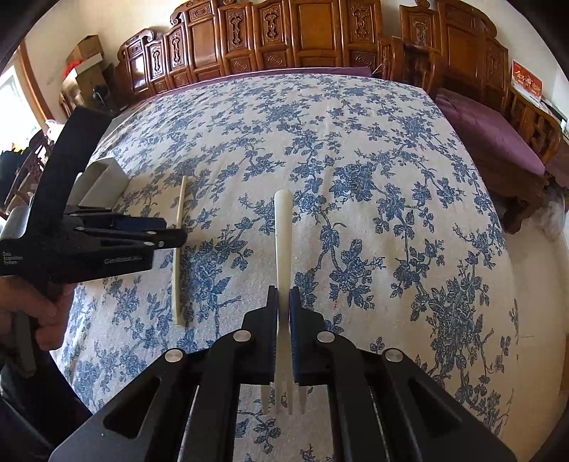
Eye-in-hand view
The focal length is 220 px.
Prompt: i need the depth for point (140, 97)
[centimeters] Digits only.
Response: 125.7

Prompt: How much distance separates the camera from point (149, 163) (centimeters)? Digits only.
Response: 32.1

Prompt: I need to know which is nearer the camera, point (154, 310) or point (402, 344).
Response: point (402, 344)

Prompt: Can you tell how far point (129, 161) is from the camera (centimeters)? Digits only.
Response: 35.0

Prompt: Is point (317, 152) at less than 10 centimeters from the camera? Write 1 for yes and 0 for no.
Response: 0

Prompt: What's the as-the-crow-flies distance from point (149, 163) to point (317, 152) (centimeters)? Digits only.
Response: 28.9

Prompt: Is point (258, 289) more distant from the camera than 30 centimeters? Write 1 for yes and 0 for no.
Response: 0

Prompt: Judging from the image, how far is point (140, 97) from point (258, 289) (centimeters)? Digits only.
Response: 203.0

